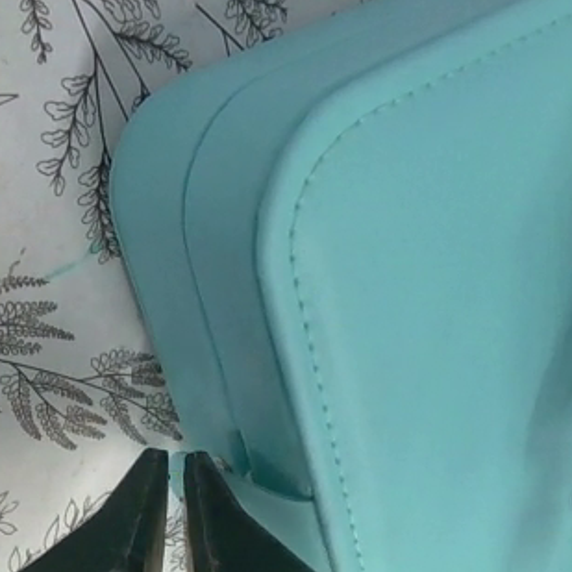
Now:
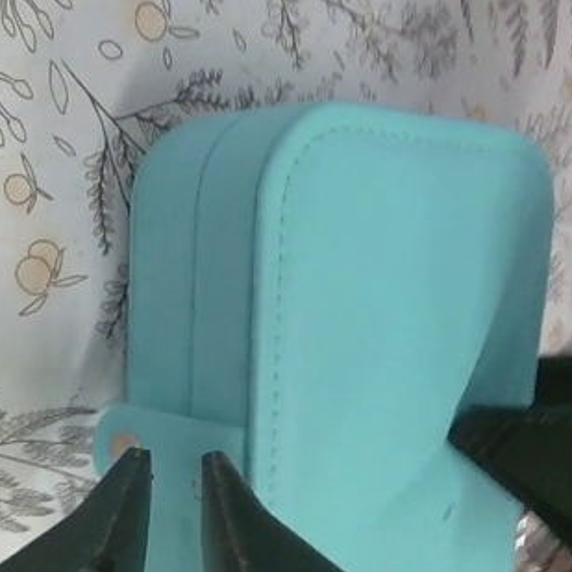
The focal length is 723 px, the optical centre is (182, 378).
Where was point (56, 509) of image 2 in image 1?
[3, 409]
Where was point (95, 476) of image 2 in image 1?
[51, 364]
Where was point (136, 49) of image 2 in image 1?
out of view
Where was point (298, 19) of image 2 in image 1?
out of view
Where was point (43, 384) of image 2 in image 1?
out of view
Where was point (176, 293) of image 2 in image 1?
moved
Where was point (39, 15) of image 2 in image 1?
out of view
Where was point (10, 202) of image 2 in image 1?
out of view
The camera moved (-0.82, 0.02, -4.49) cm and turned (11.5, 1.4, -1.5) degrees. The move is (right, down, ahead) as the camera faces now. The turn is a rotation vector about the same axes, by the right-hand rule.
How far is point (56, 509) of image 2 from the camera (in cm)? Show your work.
In image 1: (3, 409)
Lens distortion: small
Corrected for the turn = (3, 409) rotated by (-11.5, -1.4, 1.5) degrees = (-24, 553)
Shift in x = -24 - 56 = -80 px
Pixels from centre = -24 - 182 = -206 px
Depth = (focal length * move right - pixels from centre * move ahead) / shift = (723 * (-0.82) - (-206) * (-4.49)) / (-80) = (-592.86 - 924.94) / (-80) = -1517.8 / (-80) = 19.0 cm
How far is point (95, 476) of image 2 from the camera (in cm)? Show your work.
In image 1: (51, 364)
Lens distortion: small
Corrected for the turn = (51, 364) rotated by (-11.5, -1.4, 1.5) degrees = (29, 507)
Shift in x = 29 - 95 = -66 px
Pixels from centre = 29 - 182 = -153 px
Depth = (focal length * move right - pixels from centre * move ahead) / shift = (723 * (-0.82) - (-153) * (-4.49)) / (-66) = (-592.86 - 686.97) / (-66) = -1279.83 / (-66) = 19.4 cm
